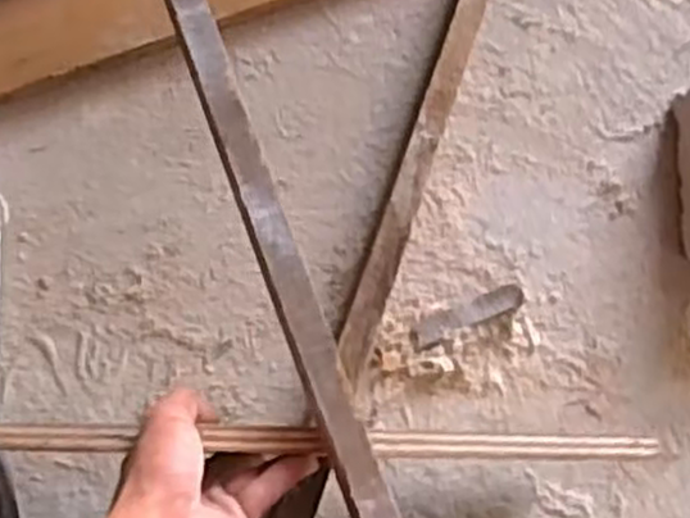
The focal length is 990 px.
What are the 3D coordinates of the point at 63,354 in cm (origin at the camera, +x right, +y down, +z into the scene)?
(-21.3, 7.2, 73.1)

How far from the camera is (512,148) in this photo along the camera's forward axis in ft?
2.63

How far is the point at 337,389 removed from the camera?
52.5cm

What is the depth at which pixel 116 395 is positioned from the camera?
0.73 m

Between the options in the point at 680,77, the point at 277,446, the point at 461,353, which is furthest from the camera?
the point at 680,77

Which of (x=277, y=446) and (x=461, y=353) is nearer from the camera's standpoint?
(x=277, y=446)

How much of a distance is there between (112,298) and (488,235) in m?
0.30

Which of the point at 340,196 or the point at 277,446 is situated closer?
the point at 277,446

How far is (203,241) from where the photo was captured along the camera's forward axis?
2.508 feet

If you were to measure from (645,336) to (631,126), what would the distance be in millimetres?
172

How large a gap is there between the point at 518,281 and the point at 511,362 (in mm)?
63

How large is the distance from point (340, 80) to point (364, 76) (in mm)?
20

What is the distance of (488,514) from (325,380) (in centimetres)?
26.3

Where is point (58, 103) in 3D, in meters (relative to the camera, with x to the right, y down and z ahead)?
(-0.229, -0.125, 0.776)

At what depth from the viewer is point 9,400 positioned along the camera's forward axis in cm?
71.8

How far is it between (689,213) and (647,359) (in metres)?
0.12

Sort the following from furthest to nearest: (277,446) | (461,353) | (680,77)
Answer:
(680,77) → (461,353) → (277,446)

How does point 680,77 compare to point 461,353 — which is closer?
point 461,353

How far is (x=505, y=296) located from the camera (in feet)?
2.47

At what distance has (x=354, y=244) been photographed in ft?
2.52

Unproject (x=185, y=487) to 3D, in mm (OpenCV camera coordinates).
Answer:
(-80, 114, 485)

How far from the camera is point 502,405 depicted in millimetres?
750

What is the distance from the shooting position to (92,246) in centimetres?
75.6
